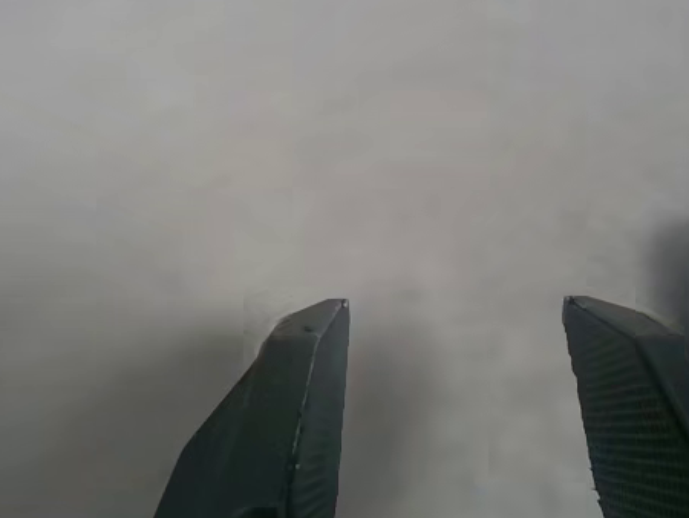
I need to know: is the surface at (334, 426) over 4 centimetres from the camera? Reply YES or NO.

YES

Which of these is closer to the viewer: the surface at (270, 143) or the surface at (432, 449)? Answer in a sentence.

The surface at (432, 449) is the nearer one.

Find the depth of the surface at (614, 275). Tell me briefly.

17.0 centimetres, roughly.

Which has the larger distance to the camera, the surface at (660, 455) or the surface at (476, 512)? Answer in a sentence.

The surface at (476, 512) is the farther one.

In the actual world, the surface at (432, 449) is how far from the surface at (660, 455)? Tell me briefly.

Around 5.7 centimetres.

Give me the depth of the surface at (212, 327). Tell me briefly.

Maybe 12.5 centimetres.

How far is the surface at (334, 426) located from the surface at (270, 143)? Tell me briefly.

Looks like 10.0 centimetres.

